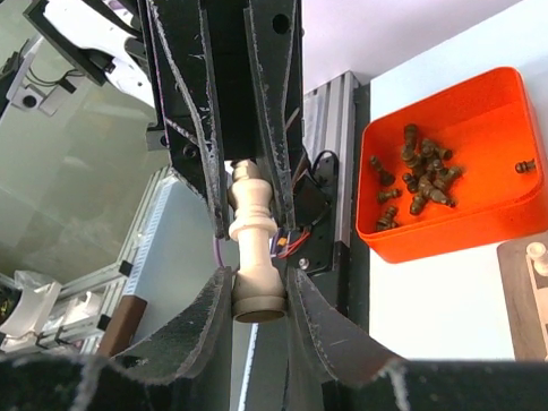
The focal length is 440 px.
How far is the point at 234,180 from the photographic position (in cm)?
15.1

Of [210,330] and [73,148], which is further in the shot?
[73,148]

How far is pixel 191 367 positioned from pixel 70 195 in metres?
1.761

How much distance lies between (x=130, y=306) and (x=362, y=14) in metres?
0.622

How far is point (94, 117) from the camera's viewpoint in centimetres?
149.7

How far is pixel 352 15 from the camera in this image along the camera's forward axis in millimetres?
730

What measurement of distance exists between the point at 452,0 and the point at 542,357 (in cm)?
55.8

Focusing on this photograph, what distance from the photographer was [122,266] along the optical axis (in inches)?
35.21

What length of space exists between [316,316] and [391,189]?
1.591 feet

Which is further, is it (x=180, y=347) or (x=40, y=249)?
(x=40, y=249)

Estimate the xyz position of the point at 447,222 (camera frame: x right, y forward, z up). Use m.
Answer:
(0.164, 0.421, -0.016)

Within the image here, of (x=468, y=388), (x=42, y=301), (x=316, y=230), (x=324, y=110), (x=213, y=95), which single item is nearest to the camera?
(x=468, y=388)

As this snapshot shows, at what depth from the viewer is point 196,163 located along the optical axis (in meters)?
0.201

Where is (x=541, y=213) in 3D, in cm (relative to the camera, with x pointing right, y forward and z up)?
(23.7, 39.3, -0.7)

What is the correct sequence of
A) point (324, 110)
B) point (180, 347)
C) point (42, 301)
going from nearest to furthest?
point (180, 347) < point (324, 110) < point (42, 301)

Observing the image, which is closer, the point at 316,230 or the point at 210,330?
the point at 210,330

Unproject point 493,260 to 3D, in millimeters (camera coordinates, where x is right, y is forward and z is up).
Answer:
(210, 425, -53)

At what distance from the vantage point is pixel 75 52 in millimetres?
509

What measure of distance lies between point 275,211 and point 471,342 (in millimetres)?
321

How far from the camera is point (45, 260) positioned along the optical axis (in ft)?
6.106

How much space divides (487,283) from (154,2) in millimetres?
379

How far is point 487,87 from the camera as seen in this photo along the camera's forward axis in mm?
508

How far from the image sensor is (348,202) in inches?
24.08
